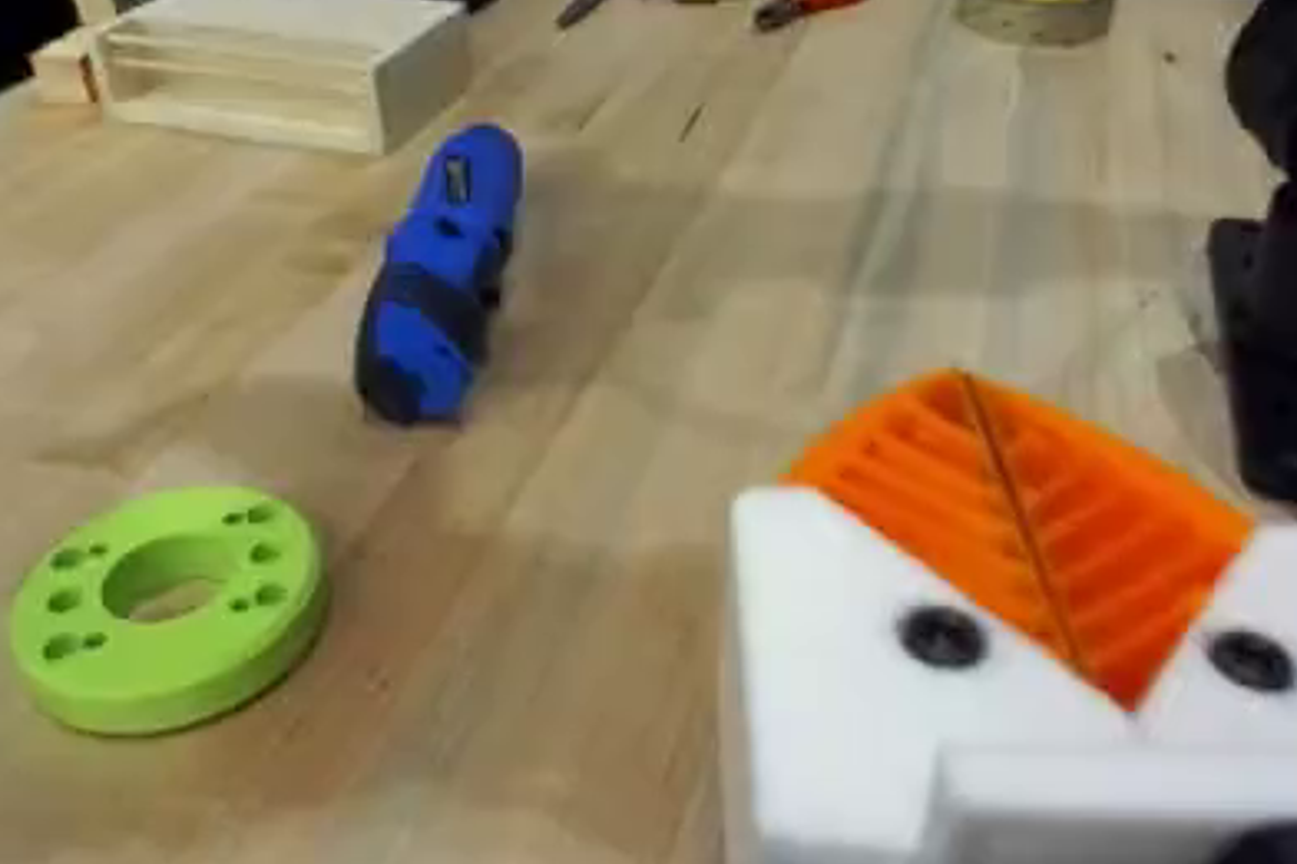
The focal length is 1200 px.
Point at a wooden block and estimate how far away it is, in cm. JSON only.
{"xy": [312, 67], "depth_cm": 65.2}
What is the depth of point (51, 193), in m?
0.622
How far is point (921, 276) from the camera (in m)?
0.549
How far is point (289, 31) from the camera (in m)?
0.678
